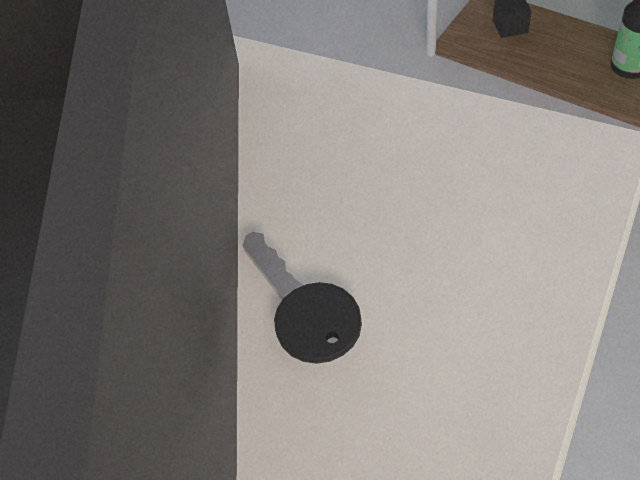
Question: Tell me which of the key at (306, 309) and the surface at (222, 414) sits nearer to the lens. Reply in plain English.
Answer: The surface at (222, 414) is closer.

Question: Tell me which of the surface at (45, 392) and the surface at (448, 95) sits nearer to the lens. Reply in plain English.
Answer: The surface at (45, 392) is closer.

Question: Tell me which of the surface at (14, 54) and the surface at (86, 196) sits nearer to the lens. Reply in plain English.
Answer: The surface at (86, 196) is closer.

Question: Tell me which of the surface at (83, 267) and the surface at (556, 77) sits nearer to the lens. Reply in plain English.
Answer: The surface at (83, 267) is closer.

